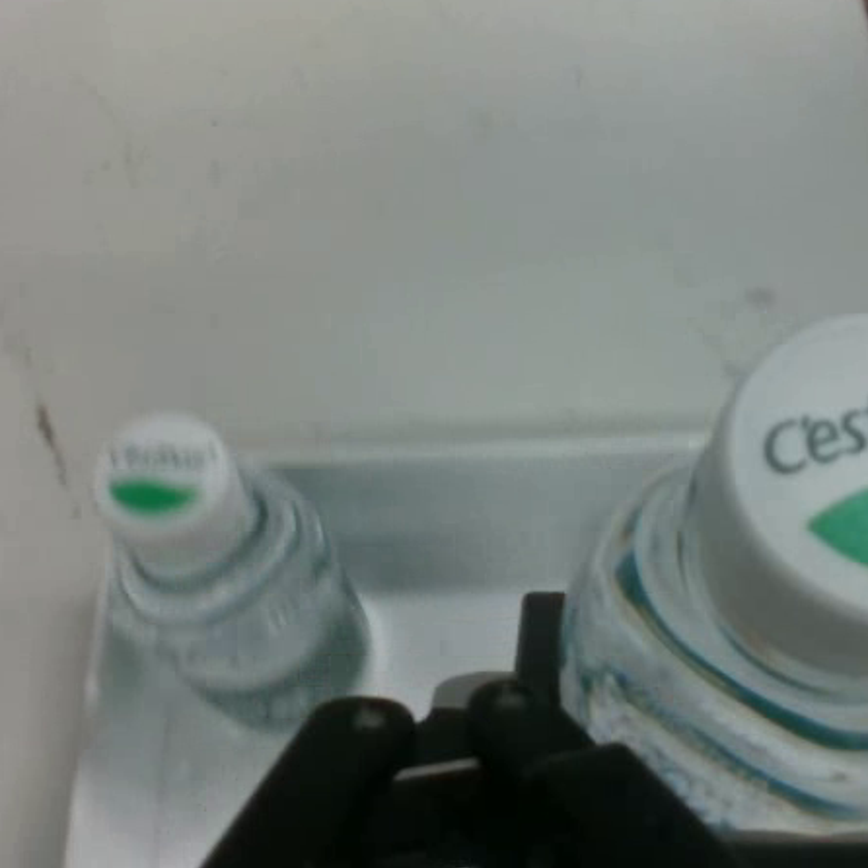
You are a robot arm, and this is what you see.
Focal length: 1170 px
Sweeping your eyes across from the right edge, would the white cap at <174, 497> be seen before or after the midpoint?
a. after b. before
a

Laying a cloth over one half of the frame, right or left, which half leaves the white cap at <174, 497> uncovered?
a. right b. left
a

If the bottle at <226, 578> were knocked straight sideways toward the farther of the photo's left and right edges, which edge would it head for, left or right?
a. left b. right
b

